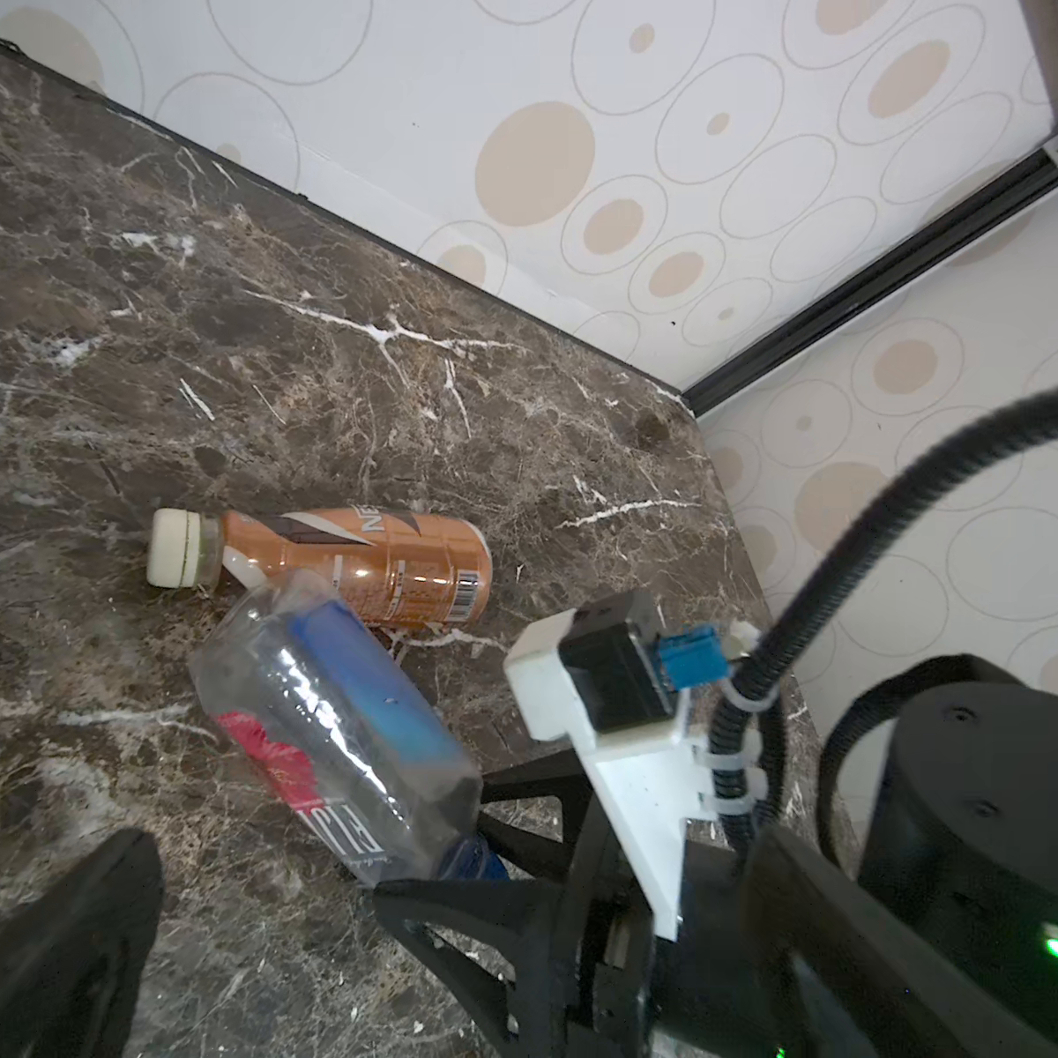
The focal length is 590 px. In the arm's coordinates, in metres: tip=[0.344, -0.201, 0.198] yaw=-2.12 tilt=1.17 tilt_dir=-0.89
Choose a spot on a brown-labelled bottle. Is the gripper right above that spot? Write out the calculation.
Brown-labelled bottle: pixel (361, 564)
Where the gripper would land: (128, 918)
Offset right in the image ≈ 0.053 m
Offset up in the image ≈ 0.131 m
Image right, in the arm's axes = (cos(yaw), sin(yaw)) = (cos(-2.12), sin(-2.12)) = (-0.522, -0.853)
Image up, in the arm's axes = (-sin(yaw), cos(yaw)) = (0.853, -0.522)
Move = offset right × image right + offset up × image up = 0.053 × (-0.522, -0.853) + 0.131 × (0.853, -0.522) = (0.084, -0.114) m
Goal = tip + move = (0.344, -0.201) + (0.084, -0.114) = (0.428, -0.315) m
Length of the move = √(0.084² + (-0.114)²) = 0.142 m
Lined up (within 0.02 m)? 0.142 ≥ 0.02, so no
